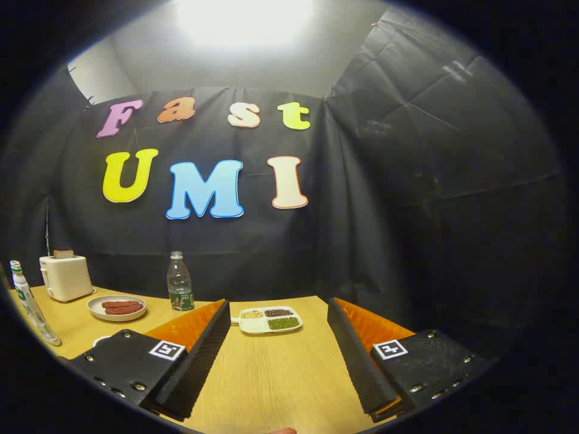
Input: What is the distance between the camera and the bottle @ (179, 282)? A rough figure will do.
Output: Around 39 centimetres
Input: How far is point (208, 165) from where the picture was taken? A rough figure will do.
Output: Around 81 centimetres
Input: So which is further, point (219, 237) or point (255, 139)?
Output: Point (255, 139)
